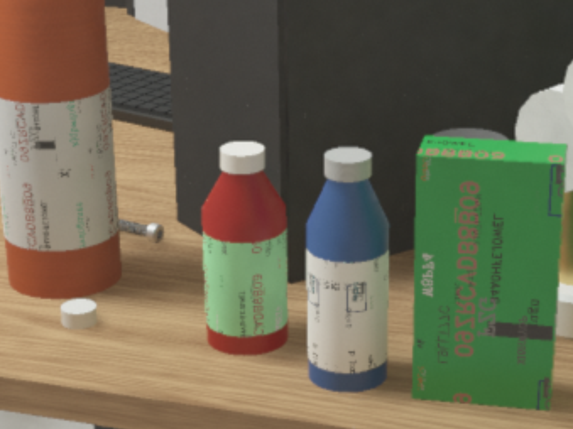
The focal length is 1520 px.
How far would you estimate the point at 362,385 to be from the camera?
1008mm

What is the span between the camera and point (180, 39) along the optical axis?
1.226m

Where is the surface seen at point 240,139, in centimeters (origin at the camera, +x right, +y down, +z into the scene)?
(-3.5, -5.8, 117.9)

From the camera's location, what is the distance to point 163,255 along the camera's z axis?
4.038 ft

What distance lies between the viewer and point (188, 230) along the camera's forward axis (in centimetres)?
128.1

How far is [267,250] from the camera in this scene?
1.038 m

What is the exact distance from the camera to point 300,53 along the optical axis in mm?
1113

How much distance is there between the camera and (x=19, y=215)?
3.734 ft

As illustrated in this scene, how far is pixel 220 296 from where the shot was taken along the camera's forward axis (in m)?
1.051

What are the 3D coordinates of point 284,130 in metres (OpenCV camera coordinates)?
(-0.001, -0.062, 1.131)
